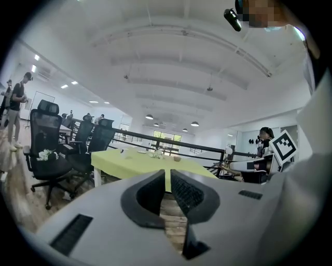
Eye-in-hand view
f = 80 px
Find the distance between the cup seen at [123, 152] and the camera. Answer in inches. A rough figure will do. Looks like 26 inches.
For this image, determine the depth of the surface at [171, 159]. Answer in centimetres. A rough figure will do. 109 centimetres from the camera.
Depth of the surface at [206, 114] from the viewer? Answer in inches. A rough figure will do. Around 209 inches.
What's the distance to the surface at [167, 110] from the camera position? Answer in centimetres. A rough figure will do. Somewhere near 583 centimetres.
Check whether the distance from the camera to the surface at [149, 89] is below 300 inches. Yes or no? yes
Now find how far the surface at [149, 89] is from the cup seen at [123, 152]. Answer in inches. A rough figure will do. ~175 inches
